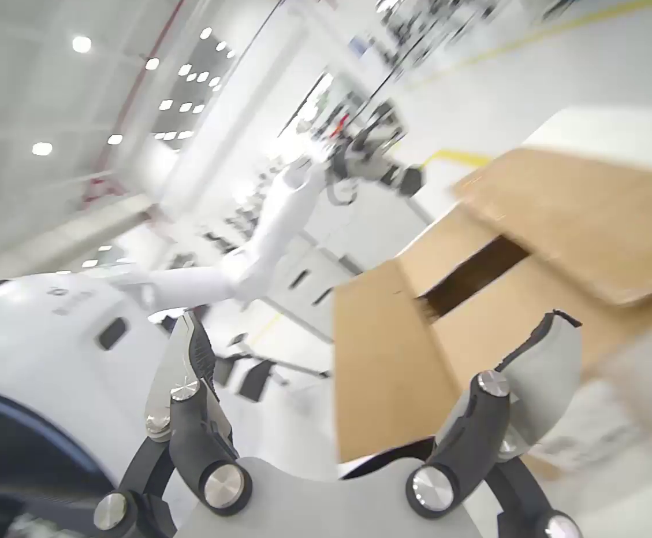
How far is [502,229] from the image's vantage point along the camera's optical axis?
0.287 metres

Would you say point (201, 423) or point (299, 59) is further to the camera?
point (299, 59)

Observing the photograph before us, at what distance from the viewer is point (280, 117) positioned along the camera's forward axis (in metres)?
5.046

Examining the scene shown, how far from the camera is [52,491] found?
0.290 m

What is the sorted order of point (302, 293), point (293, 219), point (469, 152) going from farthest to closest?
point (469, 152) → point (302, 293) → point (293, 219)

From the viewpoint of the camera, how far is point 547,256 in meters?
0.228

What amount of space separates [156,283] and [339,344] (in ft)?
1.359

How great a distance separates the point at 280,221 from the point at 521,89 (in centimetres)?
254.6

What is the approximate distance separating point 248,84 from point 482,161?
4.463 m

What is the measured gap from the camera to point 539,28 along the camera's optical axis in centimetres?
242.3

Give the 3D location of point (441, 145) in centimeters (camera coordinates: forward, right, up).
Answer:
(265.4, 109.2, 115.4)

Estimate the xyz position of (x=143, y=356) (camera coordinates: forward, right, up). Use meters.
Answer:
(0.373, -0.249, -0.122)

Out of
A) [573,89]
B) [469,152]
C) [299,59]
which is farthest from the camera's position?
[299,59]

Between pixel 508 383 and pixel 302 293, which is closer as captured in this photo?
pixel 508 383

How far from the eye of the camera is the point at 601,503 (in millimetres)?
221

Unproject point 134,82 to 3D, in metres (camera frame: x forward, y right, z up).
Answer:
(4.368, -3.049, 2.934)

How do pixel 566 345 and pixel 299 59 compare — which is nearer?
pixel 566 345

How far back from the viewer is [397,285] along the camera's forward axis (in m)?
0.382

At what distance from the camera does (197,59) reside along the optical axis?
4644 mm

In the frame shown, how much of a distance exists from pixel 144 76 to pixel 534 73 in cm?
537.3

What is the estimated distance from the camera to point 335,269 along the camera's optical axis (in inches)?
45.70

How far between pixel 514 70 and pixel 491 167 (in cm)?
291.2

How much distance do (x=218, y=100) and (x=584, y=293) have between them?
5915 mm
